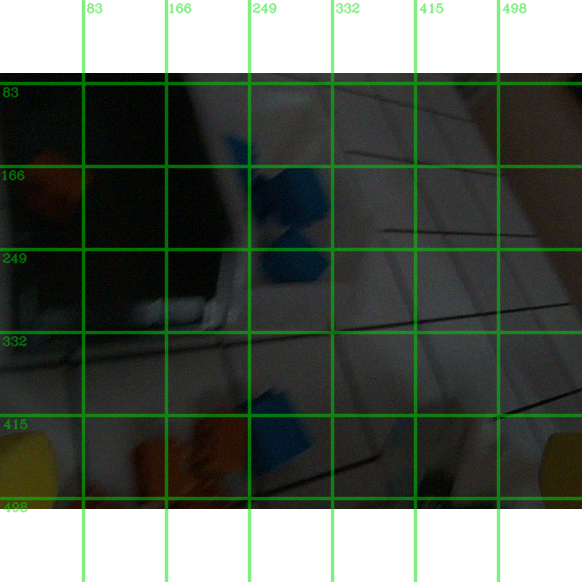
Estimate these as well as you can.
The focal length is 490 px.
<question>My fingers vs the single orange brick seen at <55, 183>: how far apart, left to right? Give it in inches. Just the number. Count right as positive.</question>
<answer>-5.7</answer>
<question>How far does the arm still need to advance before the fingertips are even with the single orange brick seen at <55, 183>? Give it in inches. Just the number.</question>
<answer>8.7</answer>
